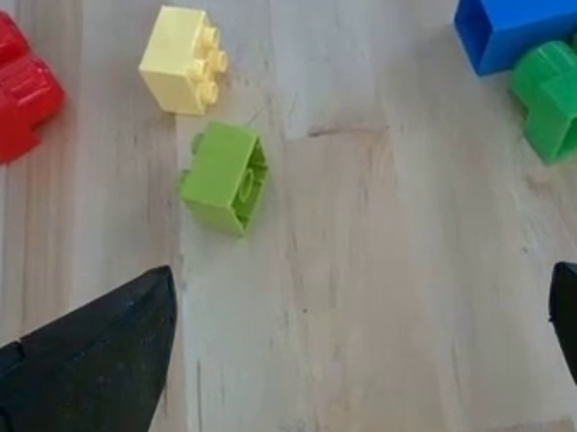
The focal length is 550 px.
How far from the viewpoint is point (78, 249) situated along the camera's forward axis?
22.8cm

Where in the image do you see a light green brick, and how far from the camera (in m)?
[226, 173], 0.198 m

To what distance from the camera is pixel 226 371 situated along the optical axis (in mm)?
205

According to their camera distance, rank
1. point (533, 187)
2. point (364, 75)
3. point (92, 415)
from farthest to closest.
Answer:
point (364, 75) → point (533, 187) → point (92, 415)

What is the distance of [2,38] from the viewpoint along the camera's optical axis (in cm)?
23.9

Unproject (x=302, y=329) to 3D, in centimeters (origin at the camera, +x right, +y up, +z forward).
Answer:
(0.6, -4.2, 20.7)

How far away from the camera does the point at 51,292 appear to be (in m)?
0.223

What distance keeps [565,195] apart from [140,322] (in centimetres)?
18.4

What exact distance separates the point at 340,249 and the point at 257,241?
0.108 feet

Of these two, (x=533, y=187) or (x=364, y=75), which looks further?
(x=364, y=75)

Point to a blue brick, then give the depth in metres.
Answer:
(532, 7), 0.209 metres

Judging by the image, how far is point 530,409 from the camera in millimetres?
188

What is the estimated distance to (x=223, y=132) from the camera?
0.203 metres

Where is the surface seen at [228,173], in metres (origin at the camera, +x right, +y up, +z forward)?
(-0.021, 0.015, 0.198)

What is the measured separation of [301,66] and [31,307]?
5.87 inches

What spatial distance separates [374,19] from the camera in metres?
0.252

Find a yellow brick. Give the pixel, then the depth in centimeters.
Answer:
(184, 60), 21.7 centimeters

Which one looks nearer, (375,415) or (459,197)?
(375,415)

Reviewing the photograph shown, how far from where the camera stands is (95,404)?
7.8 cm

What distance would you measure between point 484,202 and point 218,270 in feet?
0.357
